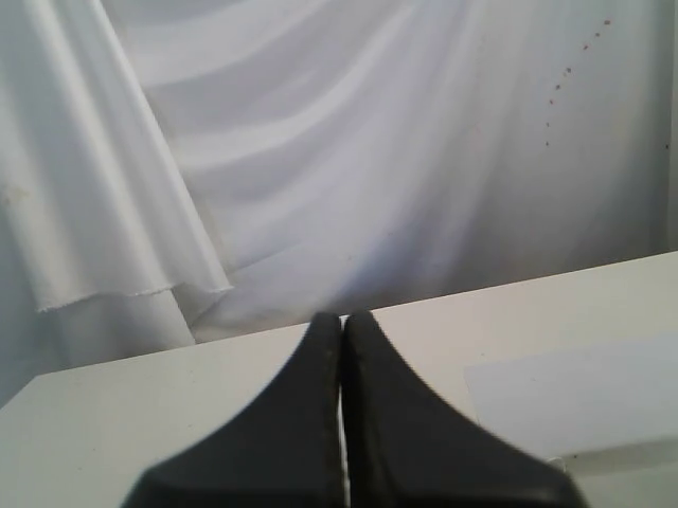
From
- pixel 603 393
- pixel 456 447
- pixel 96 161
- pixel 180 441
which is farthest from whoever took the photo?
pixel 96 161

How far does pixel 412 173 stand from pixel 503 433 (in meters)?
0.491

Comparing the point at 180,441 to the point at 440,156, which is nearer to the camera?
the point at 180,441

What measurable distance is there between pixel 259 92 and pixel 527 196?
1.555ft

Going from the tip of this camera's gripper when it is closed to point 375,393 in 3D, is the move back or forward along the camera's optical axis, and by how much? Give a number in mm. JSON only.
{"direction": "back", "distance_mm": 39}

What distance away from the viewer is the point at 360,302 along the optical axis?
909mm

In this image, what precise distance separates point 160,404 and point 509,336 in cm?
41.6

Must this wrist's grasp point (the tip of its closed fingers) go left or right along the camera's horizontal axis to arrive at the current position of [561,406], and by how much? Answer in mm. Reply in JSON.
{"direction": "right", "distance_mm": 194}

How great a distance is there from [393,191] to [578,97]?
32.3 cm

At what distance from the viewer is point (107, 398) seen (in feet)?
2.233

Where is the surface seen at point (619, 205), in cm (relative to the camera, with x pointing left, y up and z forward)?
(-46.5, 4.0, 86.8)

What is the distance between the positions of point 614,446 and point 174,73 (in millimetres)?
760

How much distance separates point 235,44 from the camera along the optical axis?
2.675 feet

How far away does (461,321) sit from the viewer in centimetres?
64.4

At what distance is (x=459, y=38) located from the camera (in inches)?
31.29

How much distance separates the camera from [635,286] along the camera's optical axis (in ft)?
2.054

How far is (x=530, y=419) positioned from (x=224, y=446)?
45.0 cm

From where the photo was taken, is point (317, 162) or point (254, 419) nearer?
point (254, 419)

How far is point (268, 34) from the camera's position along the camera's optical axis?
0.808 m

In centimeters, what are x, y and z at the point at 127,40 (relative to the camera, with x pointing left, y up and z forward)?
(32.8, 29.6, 82.2)

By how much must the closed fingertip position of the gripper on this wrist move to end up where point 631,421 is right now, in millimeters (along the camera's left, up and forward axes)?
(-235, -122, 304)

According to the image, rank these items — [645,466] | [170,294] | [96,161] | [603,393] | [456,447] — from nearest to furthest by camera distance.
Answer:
[456,447] < [645,466] < [603,393] < [96,161] < [170,294]

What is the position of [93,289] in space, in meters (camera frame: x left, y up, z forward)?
(0.406, -0.099, 0.876)

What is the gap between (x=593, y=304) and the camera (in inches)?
23.94

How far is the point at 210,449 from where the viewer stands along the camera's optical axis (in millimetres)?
63

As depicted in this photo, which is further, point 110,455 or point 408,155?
point 408,155

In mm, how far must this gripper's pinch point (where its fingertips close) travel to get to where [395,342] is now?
526
